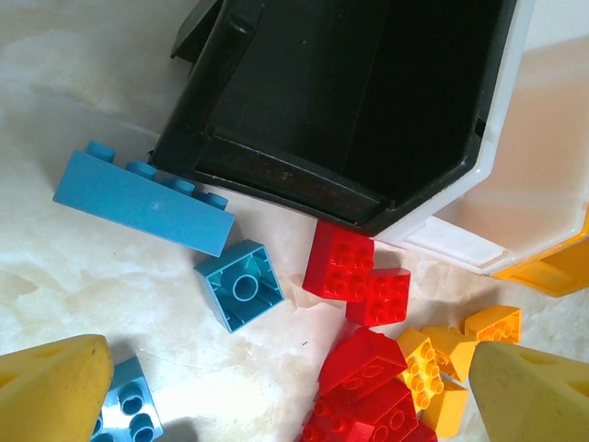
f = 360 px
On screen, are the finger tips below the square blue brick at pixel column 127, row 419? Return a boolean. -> False
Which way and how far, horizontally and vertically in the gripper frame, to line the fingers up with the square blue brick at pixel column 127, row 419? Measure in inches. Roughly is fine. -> 3 inches to the left and 3 inches down
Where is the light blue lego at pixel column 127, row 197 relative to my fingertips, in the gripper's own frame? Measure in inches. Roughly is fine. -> 2 inches to the left, 1 inch up and 2 inches forward
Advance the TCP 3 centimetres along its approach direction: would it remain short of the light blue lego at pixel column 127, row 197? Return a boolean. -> True
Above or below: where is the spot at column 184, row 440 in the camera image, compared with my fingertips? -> Below
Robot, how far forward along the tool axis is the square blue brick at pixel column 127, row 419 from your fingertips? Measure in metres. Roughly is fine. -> 0.03 metres
